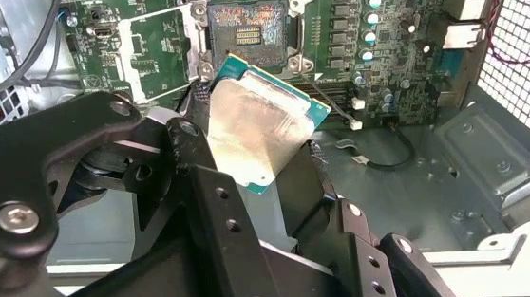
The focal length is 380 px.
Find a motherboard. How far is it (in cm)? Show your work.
Pixel: (336, 10)
Edges: (66, 27), (482, 27)
Size in the image = 482 - 66 = 416 px
Actual size ≈ 30.2 cm
Depth = focal length × actual size / size in the image = 380 × 30.2 / 416 = 27.6 cm
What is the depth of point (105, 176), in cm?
10.1
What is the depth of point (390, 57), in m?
0.299
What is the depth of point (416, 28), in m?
0.284
